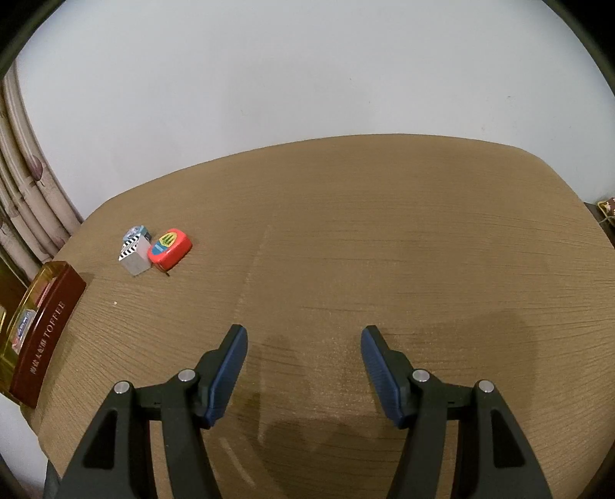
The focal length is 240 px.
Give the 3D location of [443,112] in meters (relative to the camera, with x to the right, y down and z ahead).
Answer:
(0.239, -0.253, 0.286)

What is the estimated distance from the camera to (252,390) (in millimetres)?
126

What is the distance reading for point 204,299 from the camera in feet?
0.598

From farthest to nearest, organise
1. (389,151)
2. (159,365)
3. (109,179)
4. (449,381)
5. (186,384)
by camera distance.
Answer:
(109,179) > (389,151) > (159,365) > (449,381) > (186,384)

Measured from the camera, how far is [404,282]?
0.157 meters

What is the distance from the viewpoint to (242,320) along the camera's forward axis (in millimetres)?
162

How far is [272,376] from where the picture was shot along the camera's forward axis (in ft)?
0.428

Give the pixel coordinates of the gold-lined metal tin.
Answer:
(46,337)

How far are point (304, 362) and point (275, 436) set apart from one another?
4.9 cm

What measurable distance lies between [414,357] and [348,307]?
0.055 m

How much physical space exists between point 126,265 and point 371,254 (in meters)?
0.261

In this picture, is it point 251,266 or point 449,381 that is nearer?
point 449,381

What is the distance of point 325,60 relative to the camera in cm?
27.1

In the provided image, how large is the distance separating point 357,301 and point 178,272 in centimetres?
17.3

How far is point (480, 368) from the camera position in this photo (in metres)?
0.098

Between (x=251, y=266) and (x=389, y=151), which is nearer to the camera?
(x=251, y=266)

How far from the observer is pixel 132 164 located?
0.455 m

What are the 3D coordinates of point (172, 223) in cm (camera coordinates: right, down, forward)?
(-18.2, -5.3, 28.9)
